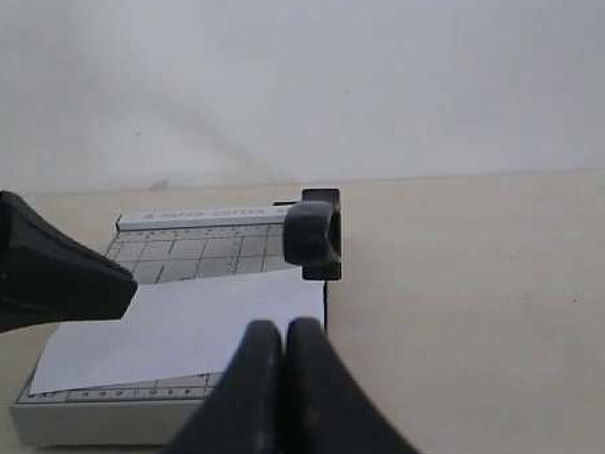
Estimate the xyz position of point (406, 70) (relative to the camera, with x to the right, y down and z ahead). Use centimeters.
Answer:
(10.2, -15.2, 62.9)

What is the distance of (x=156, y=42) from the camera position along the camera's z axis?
2.070 ft

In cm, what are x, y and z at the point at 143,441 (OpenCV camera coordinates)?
(-9.4, 12.5, 38.9)

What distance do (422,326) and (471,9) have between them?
1.003 ft

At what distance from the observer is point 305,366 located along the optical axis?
98mm

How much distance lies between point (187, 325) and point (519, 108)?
401 millimetres

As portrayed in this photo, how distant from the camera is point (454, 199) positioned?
64.0cm

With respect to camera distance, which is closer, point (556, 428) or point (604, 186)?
point (556, 428)

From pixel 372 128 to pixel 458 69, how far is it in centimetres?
10.1

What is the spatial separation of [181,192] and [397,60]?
27.0cm

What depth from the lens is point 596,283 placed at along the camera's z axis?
503mm

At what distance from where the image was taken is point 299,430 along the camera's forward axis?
8.8 centimetres

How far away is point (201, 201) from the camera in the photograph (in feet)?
2.24

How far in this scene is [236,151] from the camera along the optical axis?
68.7cm

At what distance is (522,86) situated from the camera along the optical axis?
63.0 centimetres

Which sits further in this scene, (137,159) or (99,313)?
(137,159)

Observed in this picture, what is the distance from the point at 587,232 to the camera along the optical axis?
566 mm

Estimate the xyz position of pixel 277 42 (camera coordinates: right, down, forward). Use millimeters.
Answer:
(-24, -179, 623)

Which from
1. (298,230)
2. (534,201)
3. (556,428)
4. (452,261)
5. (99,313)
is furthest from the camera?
(534,201)

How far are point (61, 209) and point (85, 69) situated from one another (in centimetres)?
15.4

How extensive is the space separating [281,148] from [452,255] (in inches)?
8.82

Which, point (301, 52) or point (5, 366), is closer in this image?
point (5, 366)

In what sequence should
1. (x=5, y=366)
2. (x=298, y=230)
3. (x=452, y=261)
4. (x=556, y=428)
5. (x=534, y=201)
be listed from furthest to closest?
1. (x=534, y=201)
2. (x=452, y=261)
3. (x=5, y=366)
4. (x=556, y=428)
5. (x=298, y=230)
